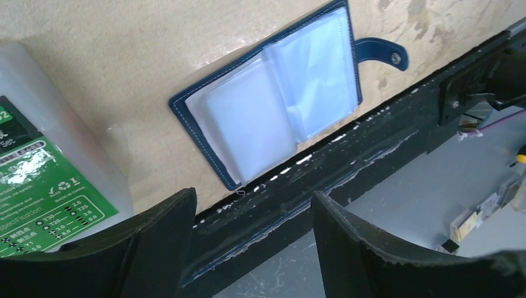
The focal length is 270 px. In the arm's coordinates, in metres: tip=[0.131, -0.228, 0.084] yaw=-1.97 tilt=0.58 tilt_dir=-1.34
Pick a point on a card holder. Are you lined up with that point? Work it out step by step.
Card holder: pixel (278, 95)
Going straight down, the gripper lands at: (212, 141)
Gap right in the image ≈ 0.056 m
Gap up in the image ≈ 0.029 m
Image right, in the arm's axes = (cos(yaw), sin(yaw)) = (cos(-1.97), sin(-1.97)) = (-0.389, -0.921)
Image up, in the arm's axes = (-sin(yaw), cos(yaw)) = (0.921, -0.389)
Move = gap right × image right + gap up × image up = 0.056 × (-0.389, -0.921) + 0.029 × (0.921, -0.389) = (0.005, -0.063) m
Target = tip + move = (0.131, -0.228) + (0.005, -0.063) = (0.136, -0.291) m
Length of the move = √(0.005² + (-0.063)²) = 0.063 m
Lined up (within 0.02 m)? 0.063 ≥ 0.02, so no
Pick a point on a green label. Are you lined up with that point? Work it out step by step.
Green label: pixel (53, 205)
Going straight down, the gripper lands at: (212, 141)
Gap right in the image ≈ -0.095 m
Gap up in the image ≈ 0.002 m
Image right, in the arm's axes = (cos(yaw), sin(yaw)) = (cos(-1.97), sin(-1.97)) = (-0.389, -0.921)
Image up, in the arm's axes = (-sin(yaw), cos(yaw)) = (0.921, -0.389)
Move = gap right × image right + gap up × image up = -0.095 × (-0.389, -0.921) + 0.002 × (0.921, -0.389) = (0.039, 0.087) m
Target = tip + move = (0.131, -0.228) + (0.039, 0.087) = (0.170, -0.141) m
Length of the move = √(0.039² + 0.087²) = 0.095 m
Lined up (within 0.02 m)? 0.095 ≥ 0.02, so no
